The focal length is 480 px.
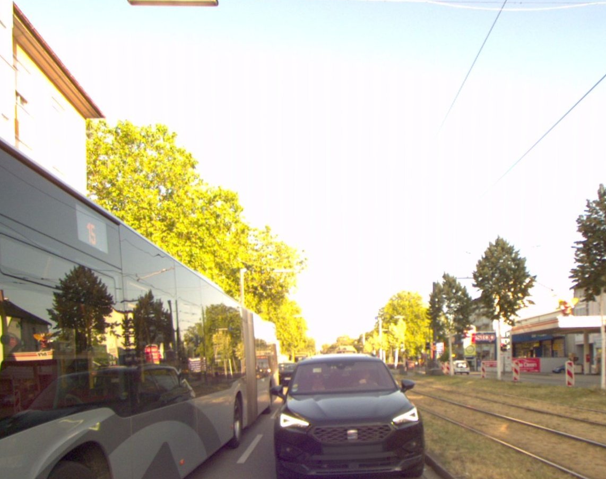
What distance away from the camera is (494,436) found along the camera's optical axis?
352 inches

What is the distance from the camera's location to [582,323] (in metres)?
42.2

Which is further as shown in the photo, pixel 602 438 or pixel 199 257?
pixel 199 257

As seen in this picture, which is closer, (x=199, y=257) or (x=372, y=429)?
(x=372, y=429)

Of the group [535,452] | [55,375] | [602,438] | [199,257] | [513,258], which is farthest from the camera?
[199,257]

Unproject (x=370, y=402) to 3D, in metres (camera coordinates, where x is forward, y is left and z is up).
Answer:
(5.93, -0.89, -2.10)

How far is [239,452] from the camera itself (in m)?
8.46

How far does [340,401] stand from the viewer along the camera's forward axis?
609cm

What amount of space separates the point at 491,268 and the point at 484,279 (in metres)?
0.95

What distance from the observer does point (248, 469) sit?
701 cm

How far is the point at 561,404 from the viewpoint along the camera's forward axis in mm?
14588

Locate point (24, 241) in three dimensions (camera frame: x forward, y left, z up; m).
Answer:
(2.95, 1.61, -0.04)

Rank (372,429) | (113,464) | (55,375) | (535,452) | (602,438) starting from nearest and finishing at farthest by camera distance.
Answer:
(113,464) < (372,429) < (55,375) < (535,452) < (602,438)

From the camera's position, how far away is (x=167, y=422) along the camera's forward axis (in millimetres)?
4676

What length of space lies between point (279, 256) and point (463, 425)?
130 feet

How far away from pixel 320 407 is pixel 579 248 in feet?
51.1

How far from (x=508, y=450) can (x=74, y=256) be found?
736 centimetres

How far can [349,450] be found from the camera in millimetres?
5096

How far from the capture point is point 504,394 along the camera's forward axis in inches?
760

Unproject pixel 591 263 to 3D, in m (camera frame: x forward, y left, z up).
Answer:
(17.37, -10.41, -0.91)

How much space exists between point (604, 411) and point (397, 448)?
10938 millimetres

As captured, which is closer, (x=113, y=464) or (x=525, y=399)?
(x=113, y=464)

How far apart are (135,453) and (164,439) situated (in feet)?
2.46
